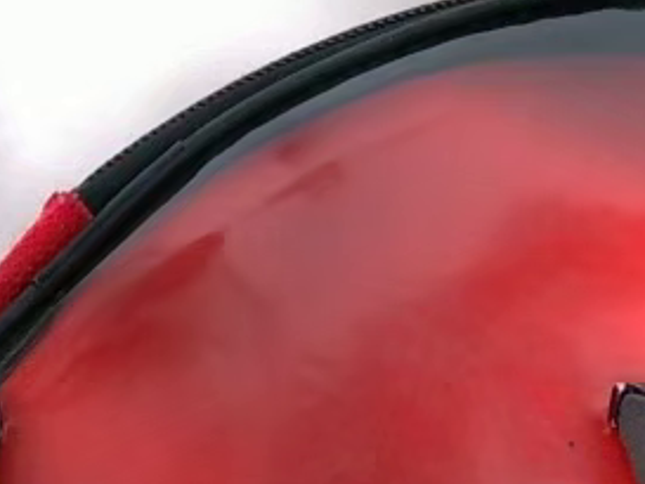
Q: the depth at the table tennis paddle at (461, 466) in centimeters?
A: 10.3 centimeters
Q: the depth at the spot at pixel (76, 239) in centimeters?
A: 10.7 centimeters
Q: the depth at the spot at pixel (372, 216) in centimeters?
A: 11.7 centimeters
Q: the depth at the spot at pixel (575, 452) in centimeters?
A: 10.6 centimeters
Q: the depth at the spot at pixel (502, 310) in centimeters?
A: 11.4 centimeters
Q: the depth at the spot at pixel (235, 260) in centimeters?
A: 11.0 centimeters
